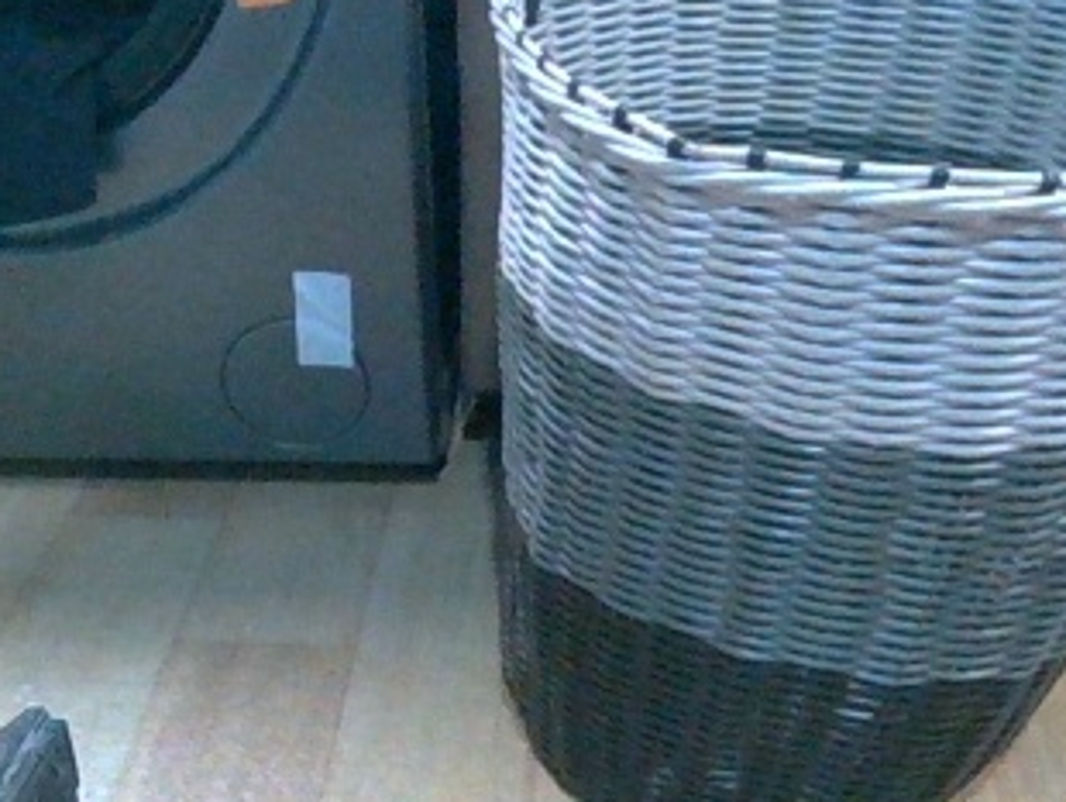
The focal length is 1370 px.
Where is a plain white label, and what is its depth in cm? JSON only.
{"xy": [324, 290], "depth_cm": 93.1}
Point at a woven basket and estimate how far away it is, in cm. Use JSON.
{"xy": [882, 504], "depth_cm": 61.5}
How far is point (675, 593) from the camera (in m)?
0.678
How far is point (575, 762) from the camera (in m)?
0.792
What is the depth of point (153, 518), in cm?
104.2
